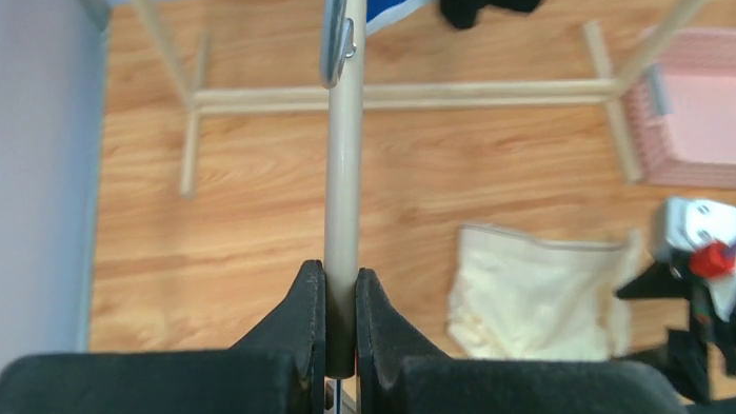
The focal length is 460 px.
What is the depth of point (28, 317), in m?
0.484
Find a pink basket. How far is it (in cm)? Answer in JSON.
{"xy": [708, 145], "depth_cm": 63.2}
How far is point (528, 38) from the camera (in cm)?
70.6
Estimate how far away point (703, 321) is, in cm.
31.4
